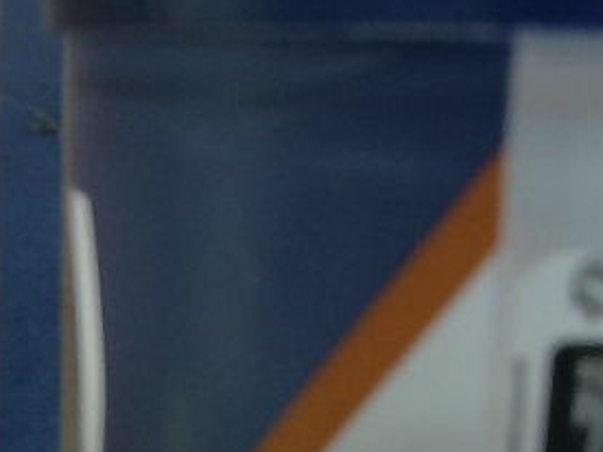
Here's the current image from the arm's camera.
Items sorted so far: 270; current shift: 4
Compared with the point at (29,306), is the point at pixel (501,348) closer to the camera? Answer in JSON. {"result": true}
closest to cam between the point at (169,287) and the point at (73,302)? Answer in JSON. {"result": "point at (169,287)"}
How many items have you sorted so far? 270 items
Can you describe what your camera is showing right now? I see a blurry close-up of a dark blue and white surface with a diagonal orange stripe, and part of a black marking at the lower right.
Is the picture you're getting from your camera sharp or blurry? It is blurry.
